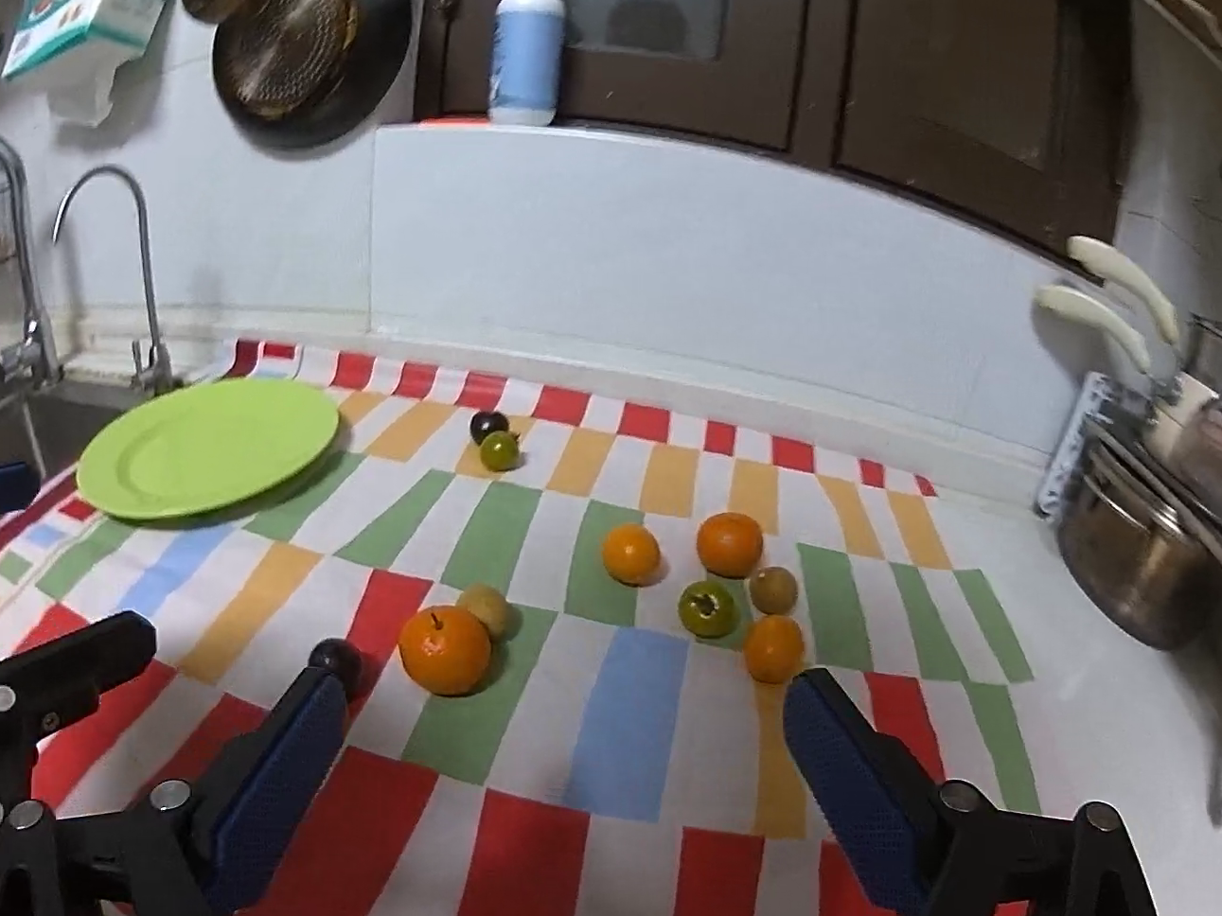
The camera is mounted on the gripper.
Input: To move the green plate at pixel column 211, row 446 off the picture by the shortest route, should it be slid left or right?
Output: Left.
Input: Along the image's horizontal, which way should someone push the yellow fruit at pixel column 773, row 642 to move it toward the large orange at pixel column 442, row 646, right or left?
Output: Left.
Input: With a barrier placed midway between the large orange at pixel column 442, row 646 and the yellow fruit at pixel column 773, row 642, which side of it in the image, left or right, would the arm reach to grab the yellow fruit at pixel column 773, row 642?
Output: Right.
